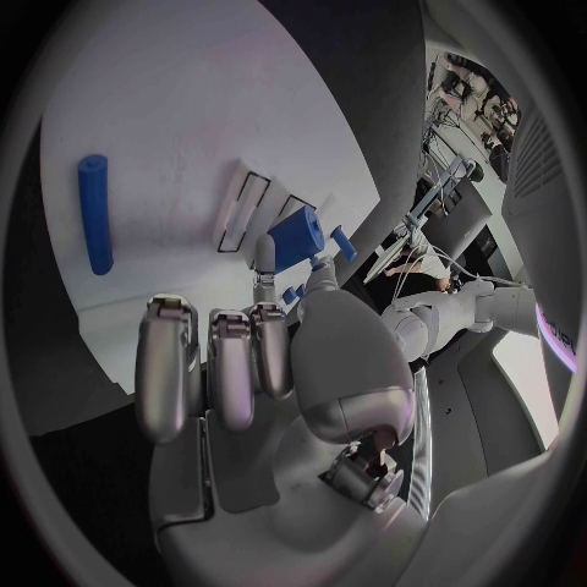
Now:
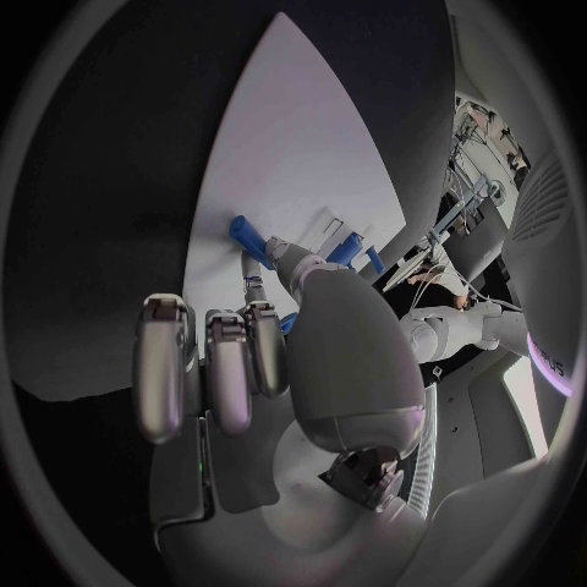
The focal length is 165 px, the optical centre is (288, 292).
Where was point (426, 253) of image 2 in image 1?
[405, 240]
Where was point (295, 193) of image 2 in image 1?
[170, 143]
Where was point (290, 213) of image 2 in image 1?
[174, 177]
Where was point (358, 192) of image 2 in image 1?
[296, 137]
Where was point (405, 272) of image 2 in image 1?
[385, 261]
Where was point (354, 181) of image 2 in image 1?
[280, 116]
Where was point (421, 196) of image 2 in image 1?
[395, 163]
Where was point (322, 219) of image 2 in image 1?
[236, 182]
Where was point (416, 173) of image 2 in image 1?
[386, 124]
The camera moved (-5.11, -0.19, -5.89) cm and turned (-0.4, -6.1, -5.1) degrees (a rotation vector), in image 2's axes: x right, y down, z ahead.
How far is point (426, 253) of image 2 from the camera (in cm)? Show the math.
In image 1: (405, 240)
Lens distortion: too large to triangulate
Estimated depth ≈ 125.3 cm
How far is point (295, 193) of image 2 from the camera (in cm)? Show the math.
In image 1: (170, 143)
Lens distortion: too large to triangulate
Estimated depth ≈ 11.9 cm
